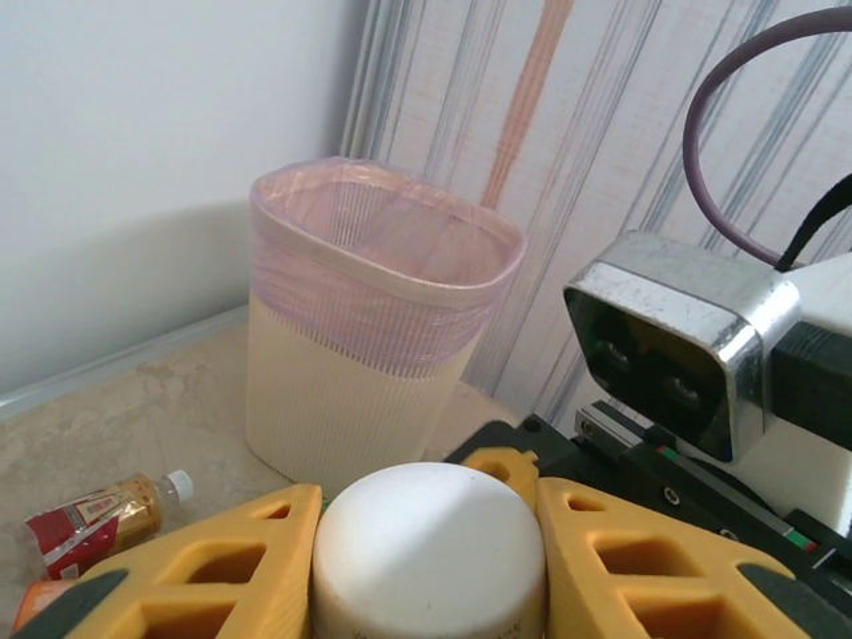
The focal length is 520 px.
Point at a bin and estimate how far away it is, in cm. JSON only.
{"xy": [346, 400], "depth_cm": 48.8}
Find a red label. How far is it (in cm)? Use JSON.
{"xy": [100, 513], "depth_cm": 42.9}
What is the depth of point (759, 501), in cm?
13.9
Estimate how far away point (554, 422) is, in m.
0.841
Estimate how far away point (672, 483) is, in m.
0.136
